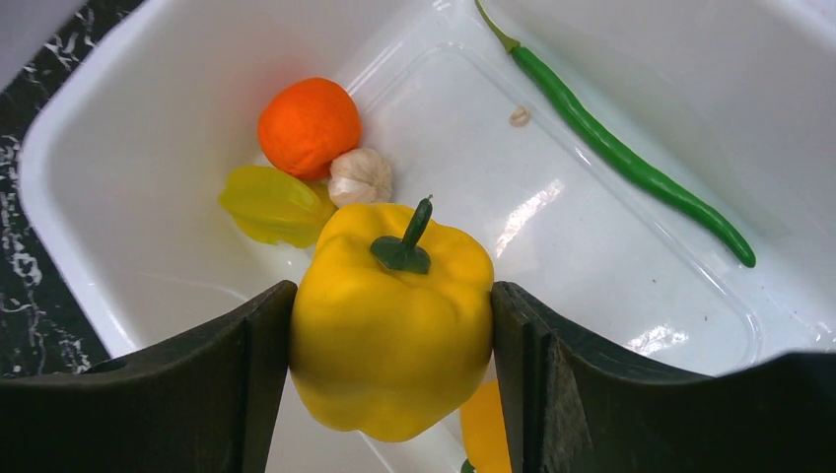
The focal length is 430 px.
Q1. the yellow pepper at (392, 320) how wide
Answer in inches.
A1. ~2.4 in

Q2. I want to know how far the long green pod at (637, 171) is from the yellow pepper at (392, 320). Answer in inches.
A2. ~8.7 in

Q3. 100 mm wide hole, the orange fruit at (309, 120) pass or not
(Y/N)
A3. Y

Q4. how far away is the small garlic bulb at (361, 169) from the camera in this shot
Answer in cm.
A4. ~29.3 cm

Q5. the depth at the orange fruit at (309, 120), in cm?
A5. ~27.9 cm

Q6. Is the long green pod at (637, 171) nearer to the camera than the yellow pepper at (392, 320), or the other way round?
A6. the yellow pepper

